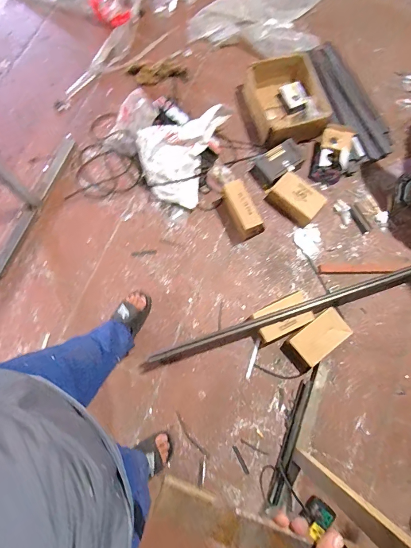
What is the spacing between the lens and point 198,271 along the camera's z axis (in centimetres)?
138.7

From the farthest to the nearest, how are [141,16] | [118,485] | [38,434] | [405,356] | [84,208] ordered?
[141,16] → [84,208] → [405,356] → [118,485] → [38,434]

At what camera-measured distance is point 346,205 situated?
1.448 meters

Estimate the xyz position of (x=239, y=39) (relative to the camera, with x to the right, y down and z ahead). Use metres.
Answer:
(0.162, -1.109, 1.640)

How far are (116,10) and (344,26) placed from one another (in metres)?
1.118

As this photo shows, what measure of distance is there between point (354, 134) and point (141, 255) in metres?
1.026

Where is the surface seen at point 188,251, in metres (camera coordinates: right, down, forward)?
(-0.068, -0.090, 1.409)

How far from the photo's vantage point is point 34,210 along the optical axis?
1411 millimetres

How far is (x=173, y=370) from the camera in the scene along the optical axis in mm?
1291

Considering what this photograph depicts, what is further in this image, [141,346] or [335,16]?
[335,16]

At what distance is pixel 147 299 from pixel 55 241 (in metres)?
0.469

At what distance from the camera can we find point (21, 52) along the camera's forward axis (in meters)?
1.620

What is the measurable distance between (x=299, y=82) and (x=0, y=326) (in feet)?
5.088

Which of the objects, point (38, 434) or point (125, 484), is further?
point (125, 484)

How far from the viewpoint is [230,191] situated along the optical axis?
135.1cm

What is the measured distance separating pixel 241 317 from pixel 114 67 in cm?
128.5

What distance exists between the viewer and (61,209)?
4.697 ft

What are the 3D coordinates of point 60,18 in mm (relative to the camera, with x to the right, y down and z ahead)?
(-686, -1211, 1644)

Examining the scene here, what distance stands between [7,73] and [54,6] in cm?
40.8

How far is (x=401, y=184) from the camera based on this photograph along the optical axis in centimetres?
136.1

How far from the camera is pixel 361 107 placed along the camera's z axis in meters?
1.629

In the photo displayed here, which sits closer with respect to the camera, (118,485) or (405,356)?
(118,485)

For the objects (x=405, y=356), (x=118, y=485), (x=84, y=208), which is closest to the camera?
(x=118, y=485)
